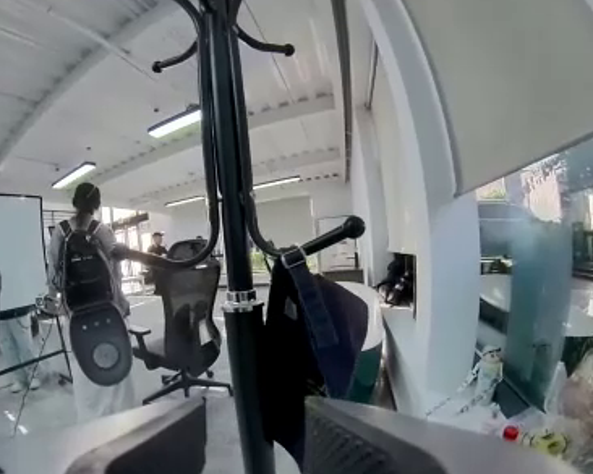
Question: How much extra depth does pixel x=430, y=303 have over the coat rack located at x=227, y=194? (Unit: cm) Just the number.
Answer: 62.4

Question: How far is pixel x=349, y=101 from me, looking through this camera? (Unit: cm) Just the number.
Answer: 298.5

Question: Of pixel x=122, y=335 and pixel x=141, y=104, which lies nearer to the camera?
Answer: pixel x=122, y=335

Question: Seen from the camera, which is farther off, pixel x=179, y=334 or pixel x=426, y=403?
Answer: pixel x=179, y=334

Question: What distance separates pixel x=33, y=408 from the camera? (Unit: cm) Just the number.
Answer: 97.8

